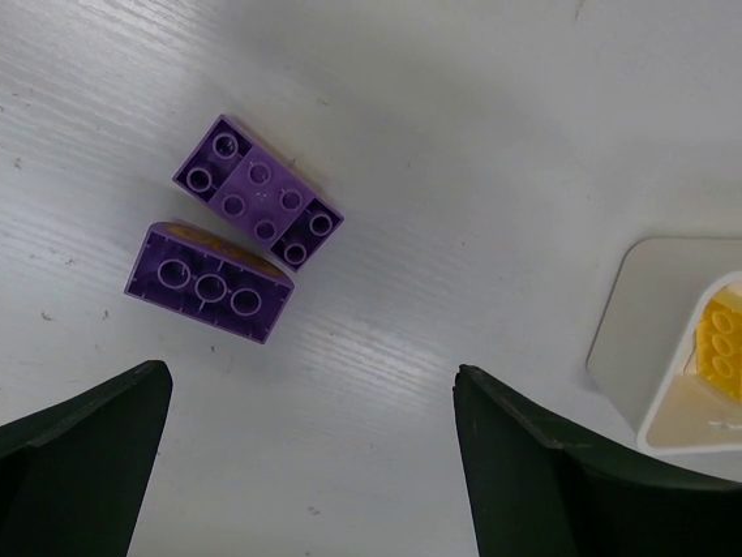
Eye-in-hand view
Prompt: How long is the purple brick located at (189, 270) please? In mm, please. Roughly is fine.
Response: 63 millimetres

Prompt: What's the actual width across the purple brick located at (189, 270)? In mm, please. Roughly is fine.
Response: 35 millimetres

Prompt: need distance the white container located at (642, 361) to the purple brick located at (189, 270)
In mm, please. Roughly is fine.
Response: 214 millimetres

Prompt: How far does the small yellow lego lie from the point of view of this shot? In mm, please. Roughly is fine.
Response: 269 millimetres

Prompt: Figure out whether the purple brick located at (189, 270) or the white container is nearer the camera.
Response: the purple brick

